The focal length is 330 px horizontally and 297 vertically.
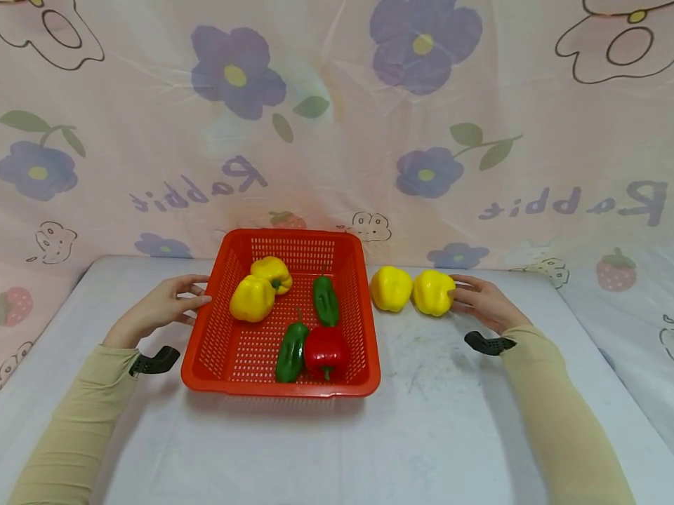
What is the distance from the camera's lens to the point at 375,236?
0.665 meters

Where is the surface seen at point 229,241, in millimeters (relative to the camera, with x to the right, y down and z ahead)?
(-204, -23, 608)

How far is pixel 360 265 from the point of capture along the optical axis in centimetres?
59.4

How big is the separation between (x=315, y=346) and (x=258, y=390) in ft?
0.394

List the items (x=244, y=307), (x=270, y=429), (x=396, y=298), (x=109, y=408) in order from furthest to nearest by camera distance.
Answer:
(x=396, y=298), (x=244, y=307), (x=270, y=429), (x=109, y=408)

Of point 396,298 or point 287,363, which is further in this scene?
point 396,298

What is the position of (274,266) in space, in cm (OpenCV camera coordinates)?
(-12.0, 3.0, 61.7)

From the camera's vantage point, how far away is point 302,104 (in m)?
0.421

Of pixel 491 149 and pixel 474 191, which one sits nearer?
pixel 491 149

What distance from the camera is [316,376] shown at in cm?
50.1

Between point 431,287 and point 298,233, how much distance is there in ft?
0.893

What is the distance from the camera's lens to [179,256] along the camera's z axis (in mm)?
707

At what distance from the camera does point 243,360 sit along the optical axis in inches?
21.29

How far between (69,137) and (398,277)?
23.24 inches

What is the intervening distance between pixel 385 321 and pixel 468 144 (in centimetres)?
36.3

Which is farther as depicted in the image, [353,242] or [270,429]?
[353,242]

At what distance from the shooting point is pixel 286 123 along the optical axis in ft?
1.442

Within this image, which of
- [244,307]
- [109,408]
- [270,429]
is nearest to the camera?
[109,408]

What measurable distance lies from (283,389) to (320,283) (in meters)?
0.262

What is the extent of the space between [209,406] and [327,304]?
26.4cm

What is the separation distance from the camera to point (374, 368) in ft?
1.476

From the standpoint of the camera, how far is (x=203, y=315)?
1.580ft

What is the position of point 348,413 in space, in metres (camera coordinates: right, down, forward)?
(0.017, 0.270, 0.499)
